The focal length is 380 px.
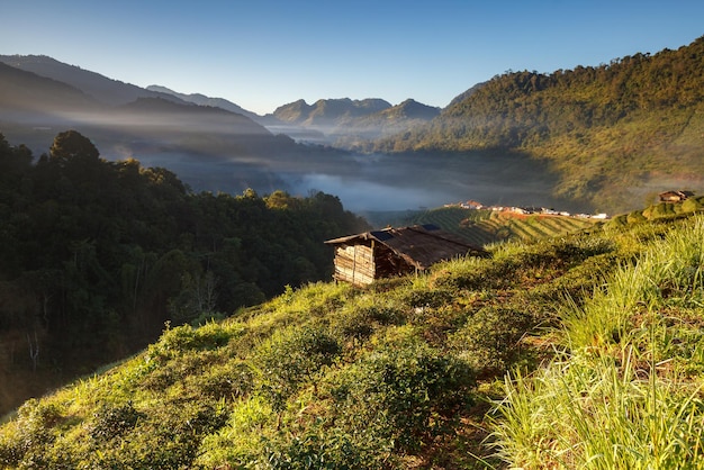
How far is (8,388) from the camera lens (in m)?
26.6

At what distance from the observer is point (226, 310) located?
4084cm

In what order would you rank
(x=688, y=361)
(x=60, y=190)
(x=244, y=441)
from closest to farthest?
(x=688, y=361) → (x=244, y=441) → (x=60, y=190)

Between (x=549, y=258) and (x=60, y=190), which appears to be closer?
(x=549, y=258)

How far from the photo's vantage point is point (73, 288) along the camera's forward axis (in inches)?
1319

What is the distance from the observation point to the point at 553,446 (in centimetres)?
267

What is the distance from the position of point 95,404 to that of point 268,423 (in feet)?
18.5

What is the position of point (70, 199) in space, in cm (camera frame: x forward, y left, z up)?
(3878, 2845, 358)

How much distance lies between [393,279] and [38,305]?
32.6 m

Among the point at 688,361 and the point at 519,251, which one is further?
the point at 519,251

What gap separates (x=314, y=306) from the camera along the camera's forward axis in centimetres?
1195

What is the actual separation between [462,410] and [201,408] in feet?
11.7

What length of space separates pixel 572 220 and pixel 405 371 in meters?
67.9

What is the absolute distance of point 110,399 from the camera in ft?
25.7

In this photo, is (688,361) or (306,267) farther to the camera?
(306,267)

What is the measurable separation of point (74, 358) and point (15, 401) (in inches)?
243

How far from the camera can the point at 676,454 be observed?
211 centimetres

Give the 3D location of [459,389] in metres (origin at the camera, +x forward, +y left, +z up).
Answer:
(3.98, -1.11, -1.60)

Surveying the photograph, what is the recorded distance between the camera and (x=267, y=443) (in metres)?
3.08

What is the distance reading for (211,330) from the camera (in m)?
11.8

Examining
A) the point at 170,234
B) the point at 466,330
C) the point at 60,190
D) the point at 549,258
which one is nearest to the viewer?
the point at 466,330

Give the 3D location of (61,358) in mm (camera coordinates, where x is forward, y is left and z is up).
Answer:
(31391, 23760, -10065)

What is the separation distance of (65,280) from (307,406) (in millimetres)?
37678
